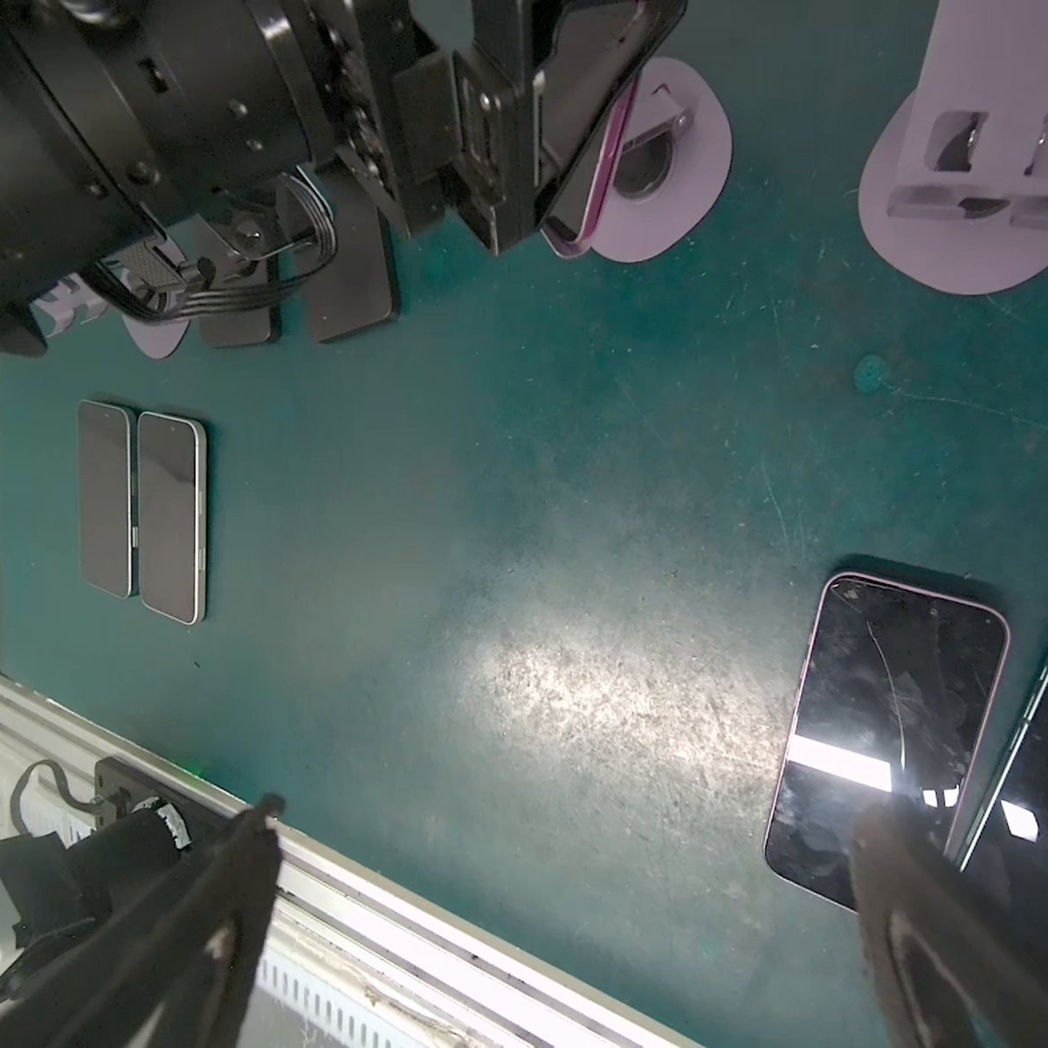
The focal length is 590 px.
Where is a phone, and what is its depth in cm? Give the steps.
Position in the image: (904, 645)
Endpoints: (836, 902), (923, 589)
Apparent span = √((923 − 836)² + (902 − 589)²) = 325 px
True span ≈ 14.6 cm
Depth = focal length × true span ÷ apparent span = 590 × 14.6 ÷ 325 = 26.5 cm
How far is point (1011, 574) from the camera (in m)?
0.241
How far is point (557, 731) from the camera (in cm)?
33.5
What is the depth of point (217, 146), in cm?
14.1
